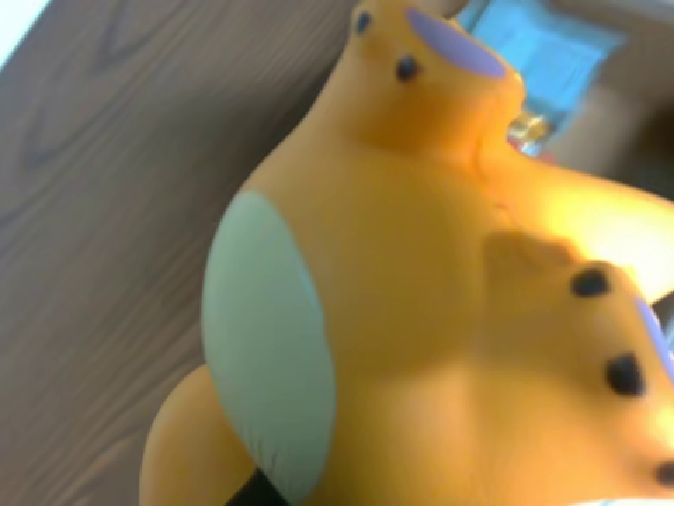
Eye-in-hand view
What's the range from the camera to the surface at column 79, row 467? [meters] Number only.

0.346

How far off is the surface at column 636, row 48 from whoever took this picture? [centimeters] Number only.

22.0

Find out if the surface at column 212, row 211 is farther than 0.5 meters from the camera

nope

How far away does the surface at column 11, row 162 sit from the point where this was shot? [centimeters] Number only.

41.1

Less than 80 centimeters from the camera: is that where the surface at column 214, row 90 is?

yep

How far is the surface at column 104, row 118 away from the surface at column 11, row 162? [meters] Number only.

0.100

